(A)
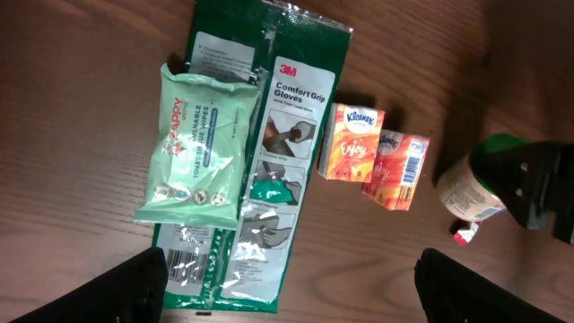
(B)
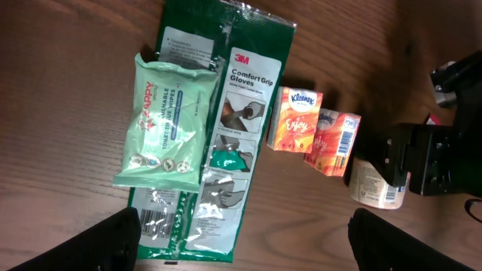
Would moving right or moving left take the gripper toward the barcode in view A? left
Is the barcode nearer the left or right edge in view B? left
